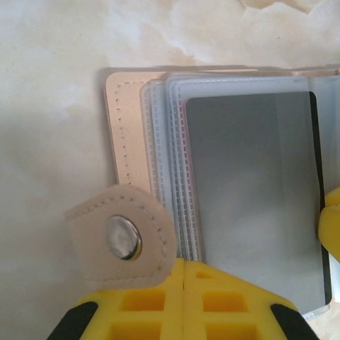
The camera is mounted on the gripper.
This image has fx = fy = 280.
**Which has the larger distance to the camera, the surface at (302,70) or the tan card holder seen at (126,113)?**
Of the surface at (302,70) and the tan card holder seen at (126,113), the more distant from the viewpoint is the surface at (302,70).

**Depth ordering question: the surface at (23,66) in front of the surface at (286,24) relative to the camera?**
yes

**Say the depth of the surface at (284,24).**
The z-distance from the camera to the surface at (284,24) is 11.7 centimeters.

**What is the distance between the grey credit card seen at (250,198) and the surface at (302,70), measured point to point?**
The vector from the grey credit card seen at (250,198) to the surface at (302,70) has a length of 6.6 centimeters.

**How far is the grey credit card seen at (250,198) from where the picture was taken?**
From the viewpoint of this photo, the grey credit card seen at (250,198) is 9.8 centimeters away.

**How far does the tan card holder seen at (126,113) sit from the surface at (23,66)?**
distance from the surface at (23,66) to the tan card holder seen at (126,113) is roughly 3.3 centimeters

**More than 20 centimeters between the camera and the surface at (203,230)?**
no

